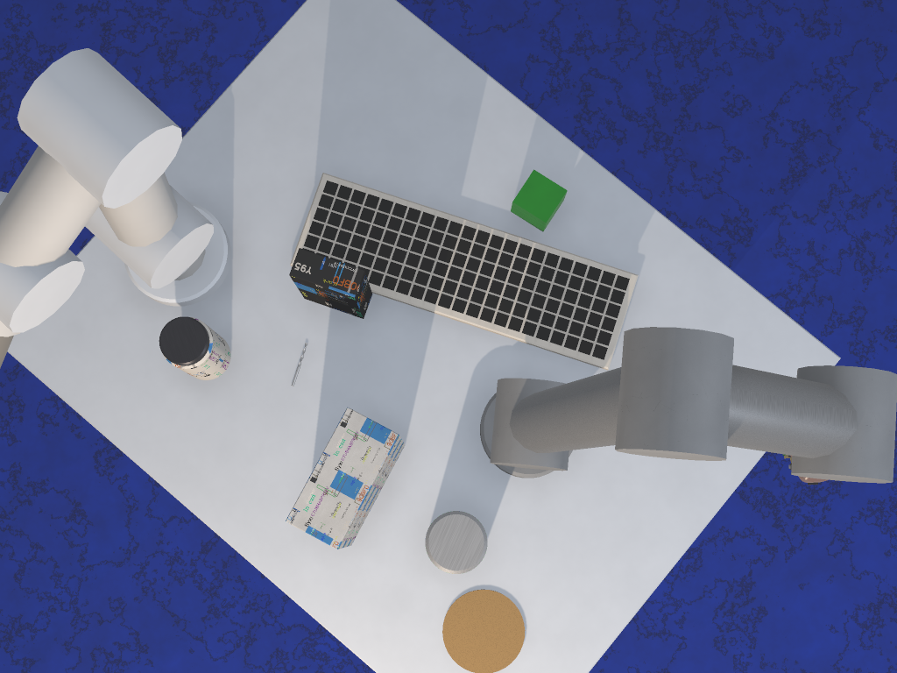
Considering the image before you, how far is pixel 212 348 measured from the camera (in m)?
1.50

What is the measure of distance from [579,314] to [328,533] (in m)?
0.45

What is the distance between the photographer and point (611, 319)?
1.62 m

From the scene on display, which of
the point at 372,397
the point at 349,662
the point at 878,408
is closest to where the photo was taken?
the point at 878,408

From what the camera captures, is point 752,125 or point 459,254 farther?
point 752,125

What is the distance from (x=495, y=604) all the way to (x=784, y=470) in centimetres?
106.3

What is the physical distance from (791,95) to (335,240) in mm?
1309

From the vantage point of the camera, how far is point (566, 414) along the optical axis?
126.2 centimetres

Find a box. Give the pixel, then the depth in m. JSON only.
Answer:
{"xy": [346, 480], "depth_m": 1.402}

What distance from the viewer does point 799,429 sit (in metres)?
1.12

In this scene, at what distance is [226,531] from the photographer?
1602 millimetres

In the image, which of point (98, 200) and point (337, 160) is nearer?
point (98, 200)

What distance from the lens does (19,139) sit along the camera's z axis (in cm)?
255.5

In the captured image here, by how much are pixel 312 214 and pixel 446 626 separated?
55.6 centimetres

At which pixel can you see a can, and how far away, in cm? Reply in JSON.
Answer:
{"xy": [455, 542], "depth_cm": 149.1}

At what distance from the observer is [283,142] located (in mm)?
1675

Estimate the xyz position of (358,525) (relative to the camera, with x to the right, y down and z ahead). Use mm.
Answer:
(-109, 230, 1535)

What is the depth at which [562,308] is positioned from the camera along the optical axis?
162.6 centimetres

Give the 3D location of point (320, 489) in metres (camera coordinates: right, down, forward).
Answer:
(-0.143, 0.170, 1.400)
